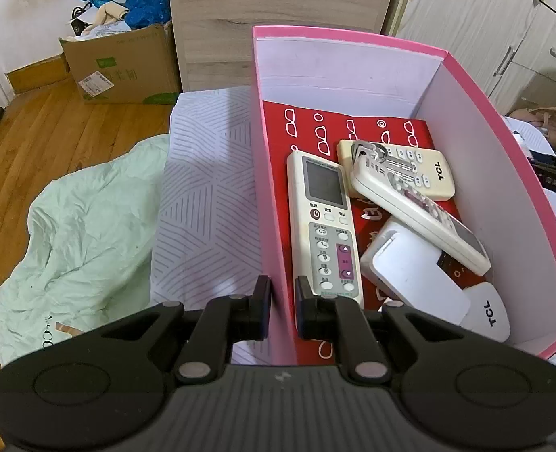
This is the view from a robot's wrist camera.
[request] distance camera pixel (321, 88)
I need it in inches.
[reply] 11.1 in
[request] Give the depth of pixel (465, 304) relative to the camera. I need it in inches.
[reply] 7.8 in
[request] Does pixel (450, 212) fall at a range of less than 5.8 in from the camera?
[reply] nope
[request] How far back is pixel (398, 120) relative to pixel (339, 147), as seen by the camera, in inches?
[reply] 1.6 in
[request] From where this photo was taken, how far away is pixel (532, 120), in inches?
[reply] 25.4 in
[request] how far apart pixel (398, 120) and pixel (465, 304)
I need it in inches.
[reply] 8.4 in
